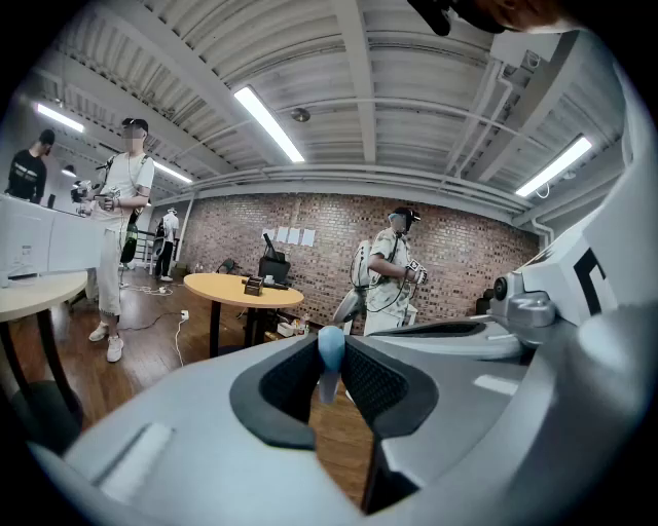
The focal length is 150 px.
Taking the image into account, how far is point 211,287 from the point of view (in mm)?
904

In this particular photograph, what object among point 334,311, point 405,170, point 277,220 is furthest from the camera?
point 277,220

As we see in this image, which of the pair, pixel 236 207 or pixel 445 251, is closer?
pixel 445 251

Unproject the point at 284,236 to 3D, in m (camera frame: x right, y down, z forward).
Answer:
(-0.841, -0.456, 2.873)

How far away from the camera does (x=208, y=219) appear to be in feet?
12.010

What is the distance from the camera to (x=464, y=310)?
1.918 metres

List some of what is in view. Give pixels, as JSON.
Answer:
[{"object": "slim light-blue utility knife", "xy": [330, 347]}]

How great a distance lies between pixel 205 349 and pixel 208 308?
1172 millimetres

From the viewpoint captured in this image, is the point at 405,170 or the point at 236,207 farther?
the point at 236,207

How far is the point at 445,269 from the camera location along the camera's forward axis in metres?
2.075

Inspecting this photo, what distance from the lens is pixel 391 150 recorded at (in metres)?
2.024

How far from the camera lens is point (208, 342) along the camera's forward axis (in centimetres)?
132.9

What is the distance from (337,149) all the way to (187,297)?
12.285 feet

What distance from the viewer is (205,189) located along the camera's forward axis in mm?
3885

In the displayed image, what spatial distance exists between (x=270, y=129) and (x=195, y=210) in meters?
4.416

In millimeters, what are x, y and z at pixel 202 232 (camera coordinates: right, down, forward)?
(-3610, -801, 3681)

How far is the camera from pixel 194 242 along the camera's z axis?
12.280 ft

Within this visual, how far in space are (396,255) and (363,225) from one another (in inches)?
62.44
